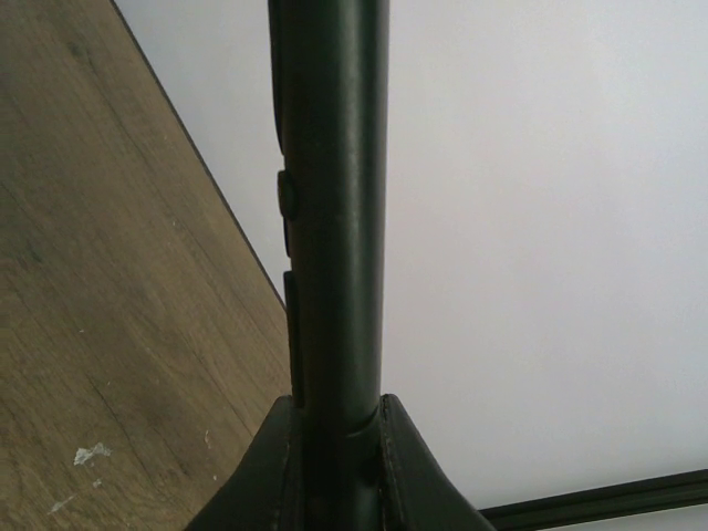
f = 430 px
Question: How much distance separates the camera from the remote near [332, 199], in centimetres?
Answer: 5.5

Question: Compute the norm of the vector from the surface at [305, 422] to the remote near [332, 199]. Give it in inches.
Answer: 1.5

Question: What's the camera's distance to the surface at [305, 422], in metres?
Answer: 0.072

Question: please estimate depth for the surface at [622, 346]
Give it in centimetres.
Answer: 53.5

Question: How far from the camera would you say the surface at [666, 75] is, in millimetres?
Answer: 408

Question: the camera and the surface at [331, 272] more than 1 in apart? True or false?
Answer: True.

